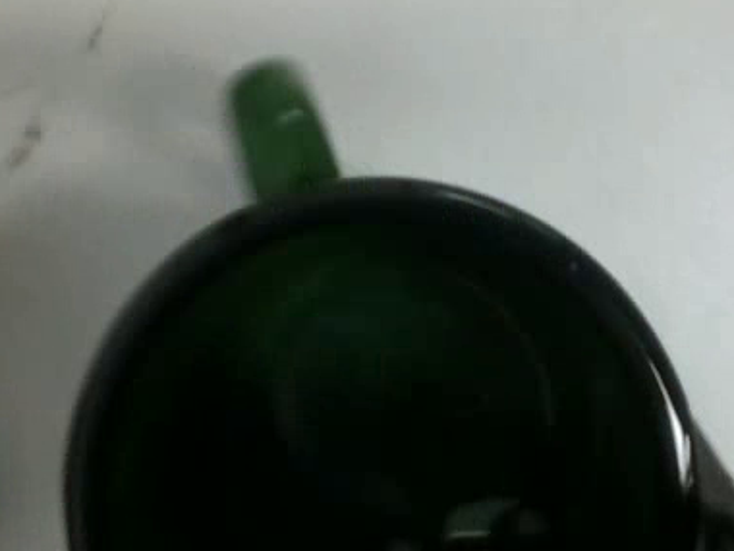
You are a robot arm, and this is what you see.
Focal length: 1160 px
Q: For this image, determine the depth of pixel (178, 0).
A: About 0.244m
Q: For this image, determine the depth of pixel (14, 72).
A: About 0.244m
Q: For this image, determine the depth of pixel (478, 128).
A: About 0.246m
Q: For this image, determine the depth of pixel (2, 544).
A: About 0.251m
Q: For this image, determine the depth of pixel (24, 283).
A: About 0.248m
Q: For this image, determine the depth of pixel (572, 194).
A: About 0.247m
